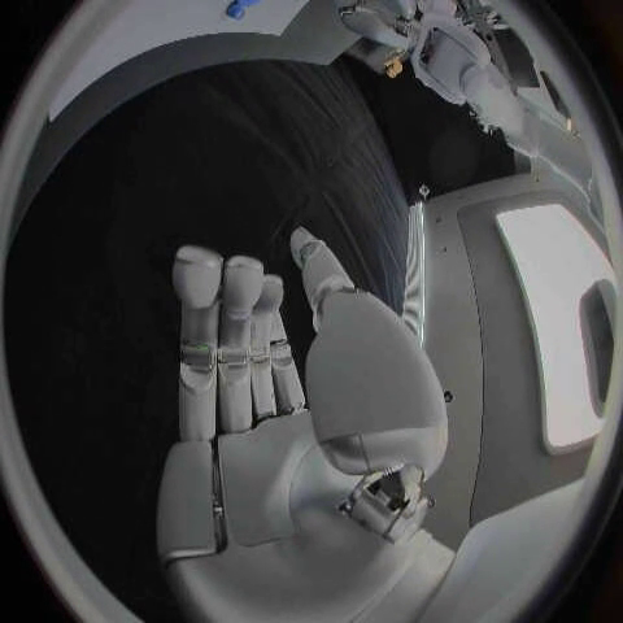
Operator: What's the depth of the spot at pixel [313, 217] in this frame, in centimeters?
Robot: About 73.8 cm.
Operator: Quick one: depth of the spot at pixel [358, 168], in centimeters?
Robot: About 105.0 cm.
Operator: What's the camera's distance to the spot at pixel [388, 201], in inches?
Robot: About 58.3 in.
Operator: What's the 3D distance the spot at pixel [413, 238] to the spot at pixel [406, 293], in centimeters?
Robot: About 74.4 cm.
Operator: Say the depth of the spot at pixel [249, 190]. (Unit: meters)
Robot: About 0.509 m.
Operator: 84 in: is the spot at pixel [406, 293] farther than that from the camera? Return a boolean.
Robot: False
